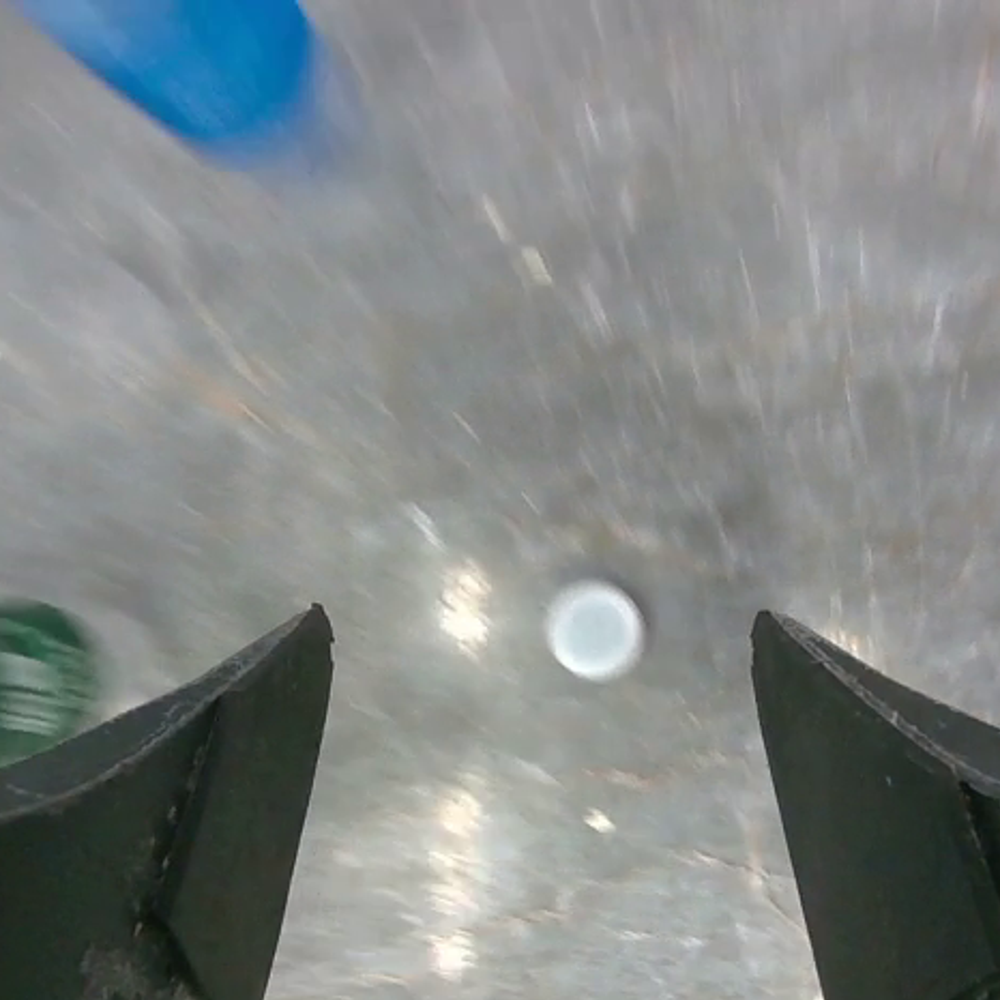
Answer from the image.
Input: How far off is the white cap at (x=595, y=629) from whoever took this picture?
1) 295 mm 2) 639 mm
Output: 1
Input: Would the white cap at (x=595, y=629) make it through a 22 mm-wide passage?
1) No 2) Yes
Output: 1
